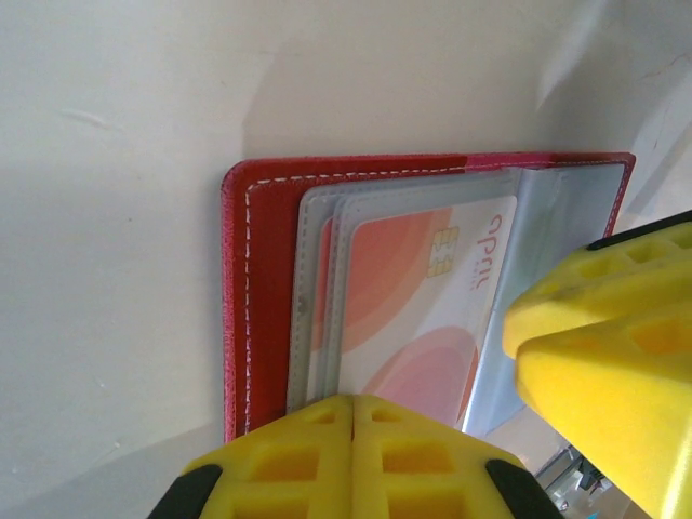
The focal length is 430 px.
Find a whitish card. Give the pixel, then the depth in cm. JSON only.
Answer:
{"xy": [416, 292], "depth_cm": 9.3}

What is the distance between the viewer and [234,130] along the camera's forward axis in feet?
0.212

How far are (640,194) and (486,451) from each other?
17.7cm

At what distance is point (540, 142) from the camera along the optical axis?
121mm

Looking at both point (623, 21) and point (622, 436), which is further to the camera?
point (623, 21)

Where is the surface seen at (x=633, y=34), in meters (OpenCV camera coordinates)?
(0.090, -0.071, 0.132)

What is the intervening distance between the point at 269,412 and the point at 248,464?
18 mm

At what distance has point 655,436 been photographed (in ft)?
0.249

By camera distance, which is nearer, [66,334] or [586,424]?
[66,334]

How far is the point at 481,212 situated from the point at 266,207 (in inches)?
2.14

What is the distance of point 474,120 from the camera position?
9.9cm

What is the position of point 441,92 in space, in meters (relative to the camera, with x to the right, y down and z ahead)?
(0.020, -0.035, 0.089)

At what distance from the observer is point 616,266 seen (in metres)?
0.115

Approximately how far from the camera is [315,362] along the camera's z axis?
0.269 feet

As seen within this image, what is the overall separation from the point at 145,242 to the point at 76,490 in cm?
4.4

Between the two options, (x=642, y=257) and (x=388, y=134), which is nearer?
(x=388, y=134)

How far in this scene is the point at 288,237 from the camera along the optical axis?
70 mm

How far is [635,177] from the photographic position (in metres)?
0.178
